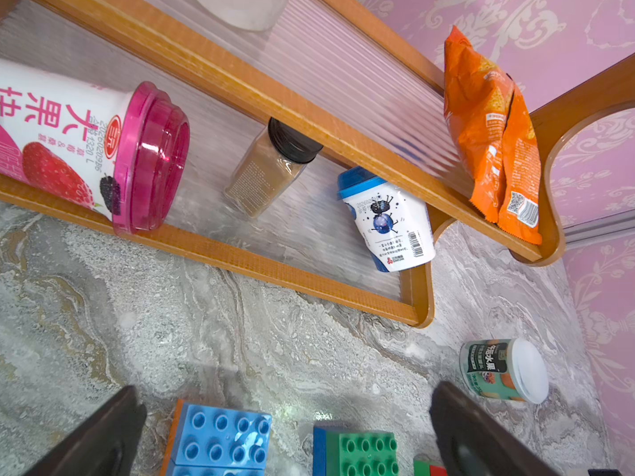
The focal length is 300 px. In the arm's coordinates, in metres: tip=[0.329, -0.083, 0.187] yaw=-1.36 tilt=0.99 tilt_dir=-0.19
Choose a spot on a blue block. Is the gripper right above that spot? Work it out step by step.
Blue block: pixel (222, 438)
Where the gripper would land: (173, 379)
Offset right in the image: about 0.029 m
Offset up in the image: about -0.034 m
Image right, in the arm's axes = (cos(yaw), sin(yaw)) = (cos(-1.36), sin(-1.36)) = (0.209, -0.978)
Image up, in the arm's axes = (-sin(yaw), cos(yaw)) = (0.978, 0.209)
Move = offset right * image right + offset up * image up = 0.029 * (0.209, -0.978) + (-0.034) * (0.978, 0.209) = (-0.027, -0.035) m
Goal = tip + move = (0.329, -0.083) + (-0.027, -0.035) = (0.302, -0.118) m
Distance to move = sqrt((-0.027)^2 + (-0.035)^2) = 0.044 m
Lined up (within 0.02 m)? 0.044 >= 0.02, so no
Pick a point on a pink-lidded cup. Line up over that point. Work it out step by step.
Pink-lidded cup: pixel (92, 142)
Where the gripper would land: (173, 379)
Offset right in the image: about -0.081 m
Offset up in the image: about 0.121 m
Image right, in the arm's axes = (cos(yaw), sin(yaw)) = (cos(-1.36), sin(-1.36)) = (0.209, -0.978)
Image up, in the arm's axes = (-sin(yaw), cos(yaw)) = (0.978, 0.209)
Move = offset right * image right + offset up * image up = -0.081 * (0.209, -0.978) + 0.121 * (0.978, 0.209) = (0.101, 0.105) m
Goal = tip + move = (0.329, -0.083) + (0.101, 0.105) = (0.430, 0.022) m
Distance to move = sqrt(0.101^2 + 0.105^2) = 0.146 m
Lined up before the move (within 0.02 m)? 0.146 >= 0.02, so no
